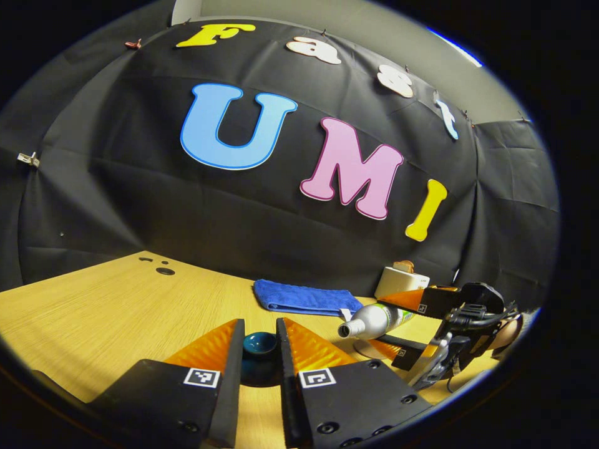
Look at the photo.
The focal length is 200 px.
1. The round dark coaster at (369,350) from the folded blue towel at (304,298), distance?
27.1 cm.
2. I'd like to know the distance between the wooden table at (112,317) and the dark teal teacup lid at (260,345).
26.4 cm.
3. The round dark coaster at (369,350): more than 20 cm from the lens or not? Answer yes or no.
Yes.
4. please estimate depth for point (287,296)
51.6 cm.
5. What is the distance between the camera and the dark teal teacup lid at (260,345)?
10.3 cm.
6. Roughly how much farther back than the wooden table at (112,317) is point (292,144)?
45.1 cm.
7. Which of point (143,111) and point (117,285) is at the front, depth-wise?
Point (117,285).
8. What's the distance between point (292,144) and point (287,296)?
52.5 cm.
